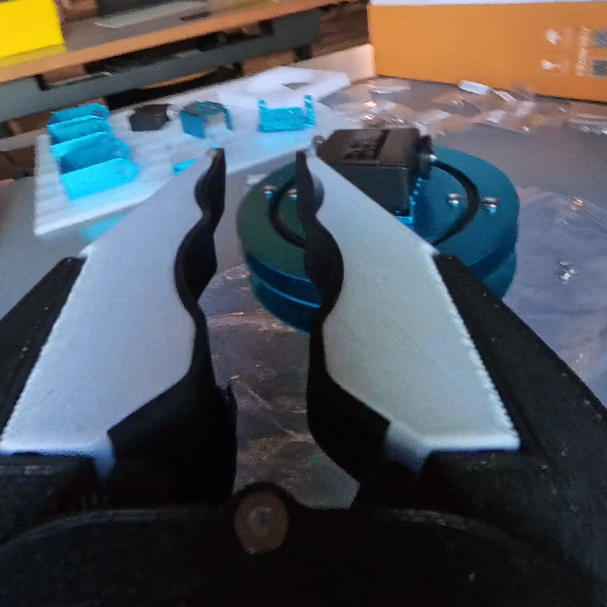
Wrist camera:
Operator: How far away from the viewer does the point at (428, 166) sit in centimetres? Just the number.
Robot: 20.3
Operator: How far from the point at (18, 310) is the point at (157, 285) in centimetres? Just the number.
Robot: 2.3
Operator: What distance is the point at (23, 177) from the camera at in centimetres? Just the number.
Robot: 49.7
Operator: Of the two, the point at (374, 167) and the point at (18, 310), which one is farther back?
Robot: point at (374, 167)
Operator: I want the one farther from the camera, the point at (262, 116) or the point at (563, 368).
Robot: point at (262, 116)
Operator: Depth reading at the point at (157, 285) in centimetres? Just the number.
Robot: 8.6
